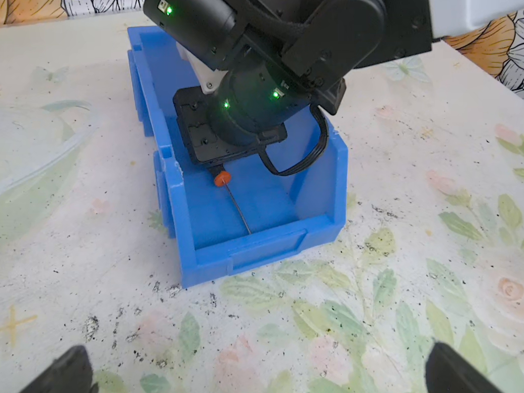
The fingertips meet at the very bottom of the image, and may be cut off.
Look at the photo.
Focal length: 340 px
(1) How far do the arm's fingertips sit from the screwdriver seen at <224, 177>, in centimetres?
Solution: 30.0
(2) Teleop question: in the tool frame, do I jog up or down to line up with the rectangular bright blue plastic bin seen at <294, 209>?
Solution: down
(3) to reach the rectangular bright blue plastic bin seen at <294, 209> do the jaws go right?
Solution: yes
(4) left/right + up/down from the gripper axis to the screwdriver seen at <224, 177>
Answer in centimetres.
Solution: 3.9 left / 9.0 down
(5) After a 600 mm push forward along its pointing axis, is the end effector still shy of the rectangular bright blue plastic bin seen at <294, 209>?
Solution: no
